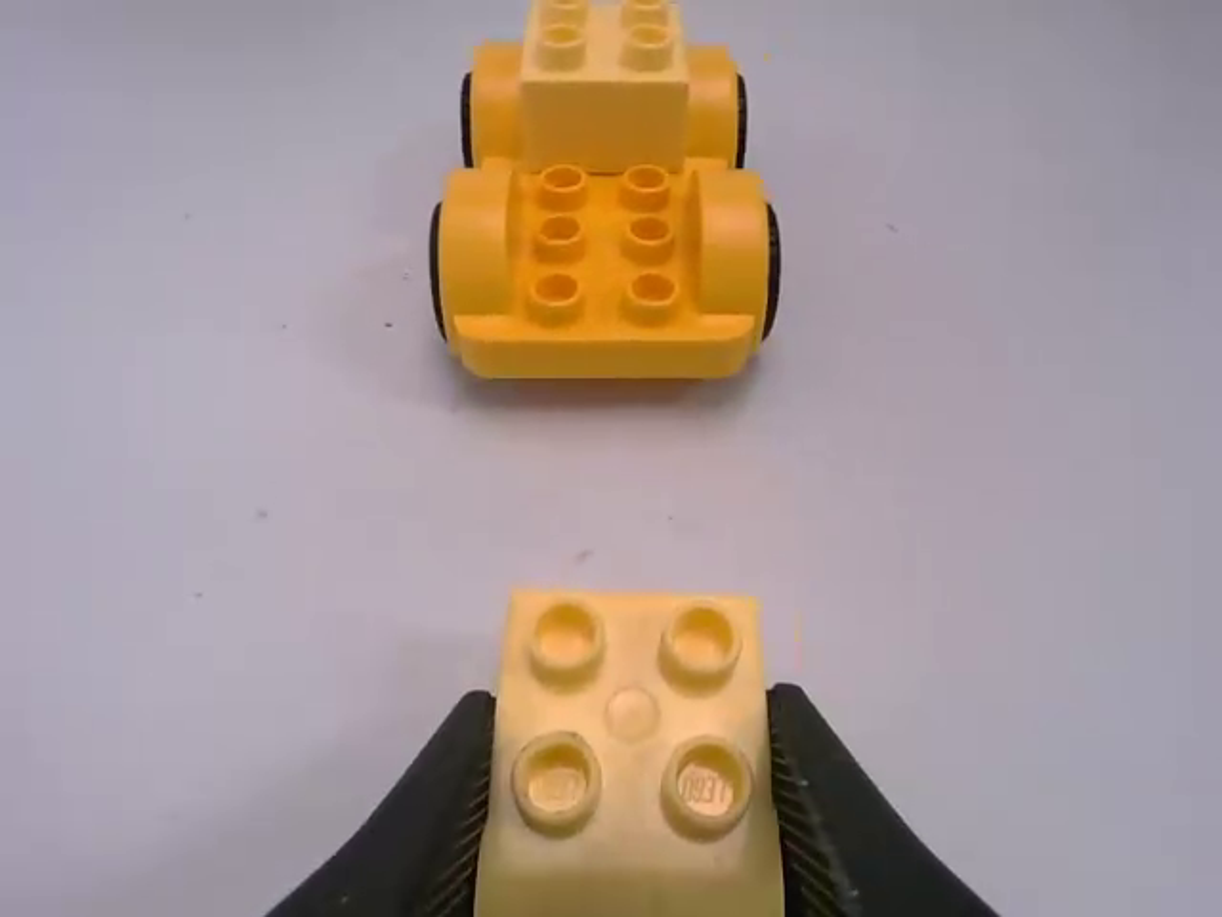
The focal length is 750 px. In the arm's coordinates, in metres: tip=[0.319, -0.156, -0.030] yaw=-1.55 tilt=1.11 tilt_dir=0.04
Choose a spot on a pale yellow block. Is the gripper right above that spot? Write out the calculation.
Pale yellow block: at (604, 113)
Where the gripper would land: (631, 736)
Offset right in the picture ≈ -0.003 m
Offset up in the picture ≈ 0.108 m
Picture right, in the arm's axes = (cos(yaw), sin(yaw)) = (cos(-1.55), sin(-1.55)) = (0.021, -1.000)
Picture up, in the arm's axes = (-sin(yaw), cos(yaw)) = (1.000, 0.021)
Move = offset right * picture right + offset up * picture up = -0.003 * (0.021, -1.000) + 0.108 * (1.000, 0.021) = (0.108, 0.005) m
New position = tip + move = (0.319, -0.156) + (0.108, 0.005) = (0.427, -0.151) m
Length of the move = sqrt(0.108^2 + 0.005^2) = 0.108 m
Lined up (within 0.02 m)? 0.108 >= 0.02, so no
